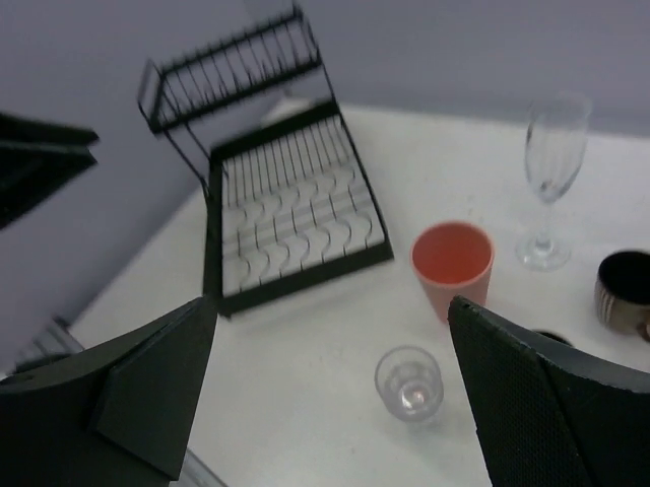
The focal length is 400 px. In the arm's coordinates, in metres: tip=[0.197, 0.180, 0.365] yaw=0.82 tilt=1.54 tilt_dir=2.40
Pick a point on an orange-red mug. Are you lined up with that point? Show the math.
Orange-red mug: at (452, 254)
Spot straight below the gripper: (439, 463)
Error right in the image ≈ 0.057 m
Error up in the image ≈ 0.209 m
Image right, in the arm's axes = (cos(yaw), sin(yaw)) = (cos(0.82), sin(0.82)) = (0.682, 0.731)
Image up, in the arm's axes = (-sin(yaw), cos(yaw)) = (-0.731, 0.682)
Move = error right × image right + error up × image up = 0.057 × (0.682, 0.731) + 0.209 × (-0.731, 0.682) = (-0.114, 0.184) m
Goal = tip + move = (0.197, 0.180) + (-0.114, 0.184) = (0.083, 0.364) m
Length of the move = √((-0.114)² + 0.184²) = 0.216 m
Lined up (within 0.02 m)? 0.216 ≥ 0.02, so no
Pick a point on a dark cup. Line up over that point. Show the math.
Dark cup: at (622, 293)
Spot straight below the gripper: (439, 463)
Error right in the image ≈ 0.213 m
Error up in the image ≈ 0.134 m
Image right, in the arm's axes = (cos(yaw), sin(yaw)) = (cos(0.82), sin(0.82)) = (0.682, 0.731)
Image up, in the arm's axes = (-sin(yaw), cos(yaw)) = (-0.731, 0.682)
Move = error right × image right + error up × image up = 0.213 × (0.682, 0.731) + 0.134 × (-0.731, 0.682) = (0.047, 0.247) m
Goal = tip + move = (0.197, 0.180) + (0.047, 0.247) = (0.244, 0.427) m
Length of the move = √(0.047² + 0.247²) = 0.251 m
Lined up before the move (within 0.02 m)? 0.251 ≥ 0.02, so no
